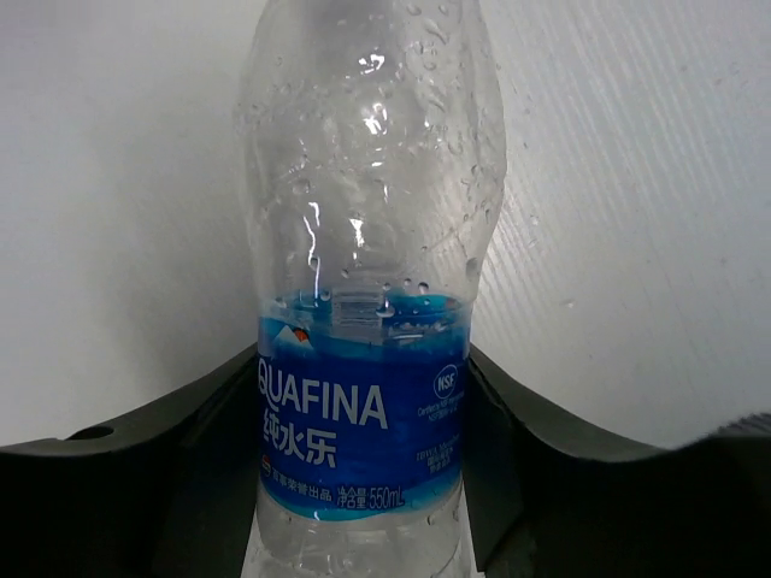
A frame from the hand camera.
Question: Which one is deeper in the image, the blue label at pixel (363, 416) or the bottle at pixel (370, 111)? Tell me briefly.
Answer: the bottle

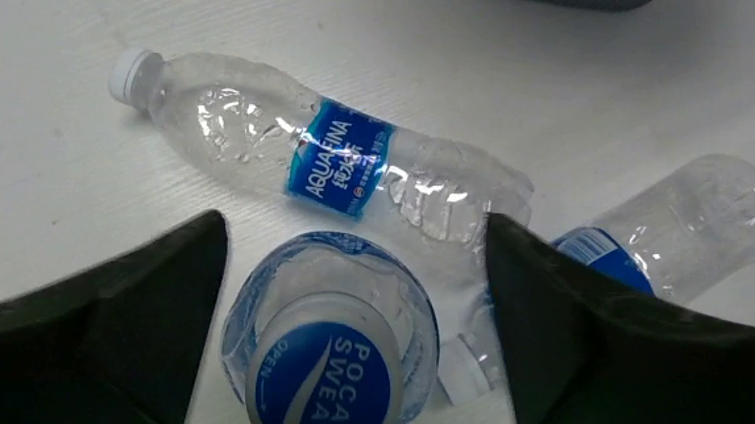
Question: Which one is deeper in the image, the bottle at pixel (331, 344) or the blue label at pixel (339, 159)? Tell me briefly.
Answer: the blue label

